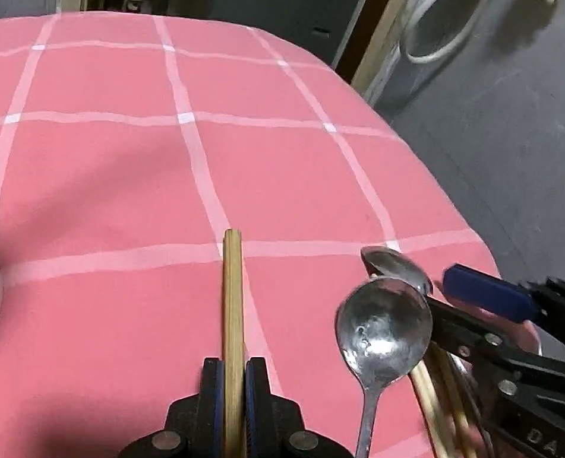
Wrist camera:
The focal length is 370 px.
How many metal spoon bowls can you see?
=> Two
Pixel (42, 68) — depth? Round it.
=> 20 cm
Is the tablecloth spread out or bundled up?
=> The tablecloth is spread out over the table.
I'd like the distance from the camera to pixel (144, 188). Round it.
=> 17 cm
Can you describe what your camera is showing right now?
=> A black gripper is around a wooden stick, possibly a chopstick, over a pink tablecloth with pale lines, with metal spoons and more sticks beside another black gripper on the right.
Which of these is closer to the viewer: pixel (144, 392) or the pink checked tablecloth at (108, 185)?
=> pixel (144, 392)
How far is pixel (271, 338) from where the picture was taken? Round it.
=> 14 cm
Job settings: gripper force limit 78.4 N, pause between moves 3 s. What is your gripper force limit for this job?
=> 78.4 N
